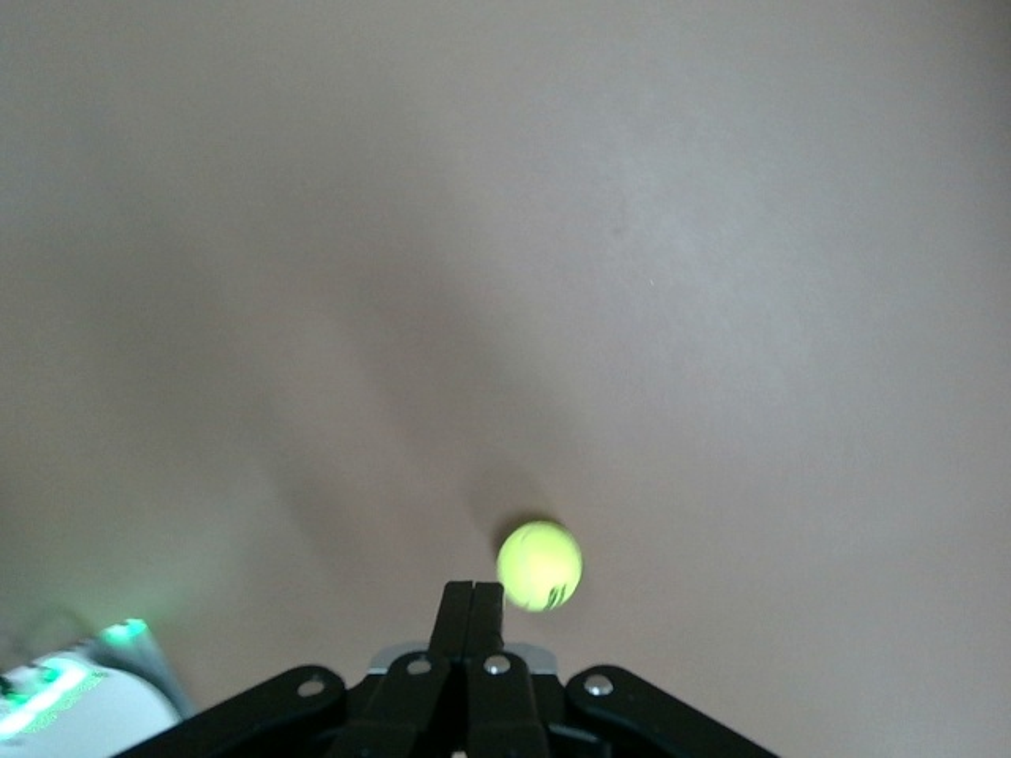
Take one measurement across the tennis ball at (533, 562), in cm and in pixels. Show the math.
Actual size ≈ 6.2 cm
Endpoints: (496, 562), (582, 562)
Apparent size = 582 - 496 = 86 px
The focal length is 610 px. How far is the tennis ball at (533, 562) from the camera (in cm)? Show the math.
Distance from the camera = focal length * actual size / apparent size = 610 * 6.2 / 86 = 44.0 cm
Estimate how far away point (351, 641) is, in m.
0.527
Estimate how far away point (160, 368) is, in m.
0.484
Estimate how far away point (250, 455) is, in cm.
49.4
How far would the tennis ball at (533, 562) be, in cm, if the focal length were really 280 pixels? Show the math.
Distance from the camera = focal length * actual size / apparent size = 280 * 6.2 / 86 = 20.2 cm
